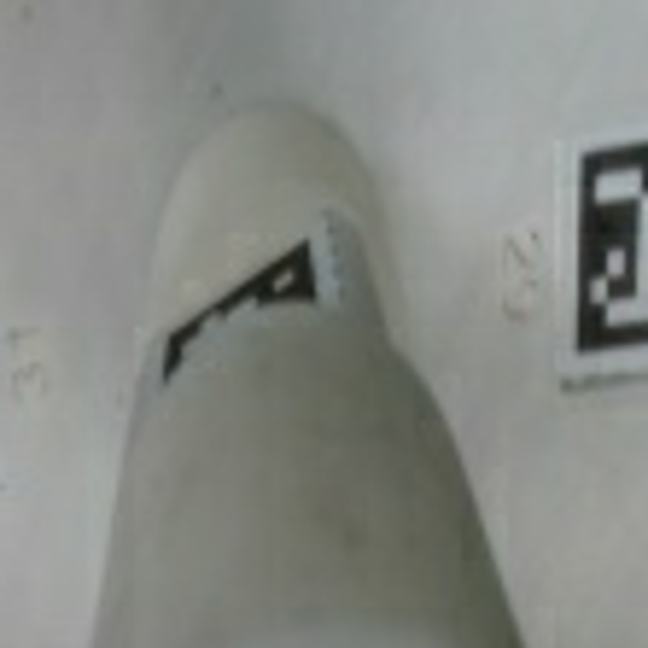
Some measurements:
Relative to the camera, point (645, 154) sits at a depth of 162 mm.
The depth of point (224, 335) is 100 mm.
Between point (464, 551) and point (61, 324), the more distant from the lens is point (61, 324).
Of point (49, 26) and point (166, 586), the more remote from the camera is point (49, 26).
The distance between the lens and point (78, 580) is 167 mm.
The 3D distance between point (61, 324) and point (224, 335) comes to 67 mm.
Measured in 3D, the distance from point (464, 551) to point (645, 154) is 99 mm.
